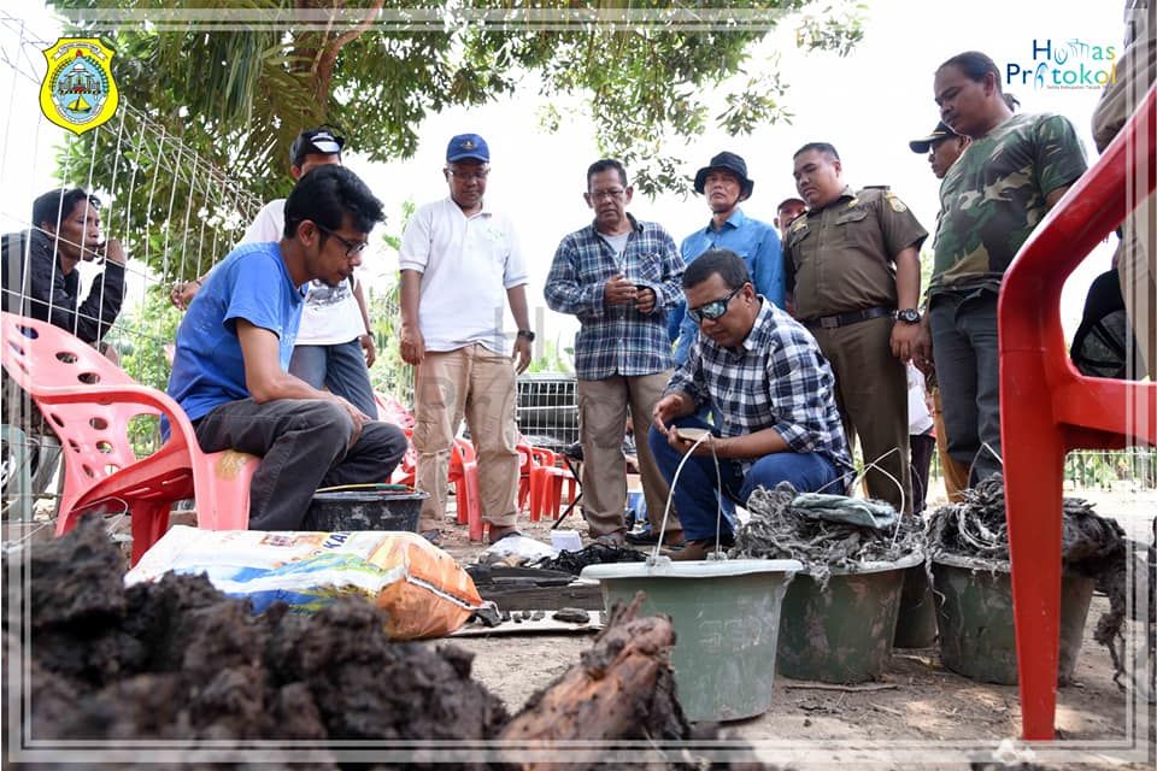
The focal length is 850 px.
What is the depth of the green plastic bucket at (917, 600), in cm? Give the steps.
Endpoints: (924, 562), (912, 649)
Real span ≈ 27.6 cm
Span in the image = sqrt((924 - 912)^2 + (649 - 562)^2) = 88 px
Distance = focal length * real span / span in the image = 850 * 27.6 / 88 = 266.6 cm
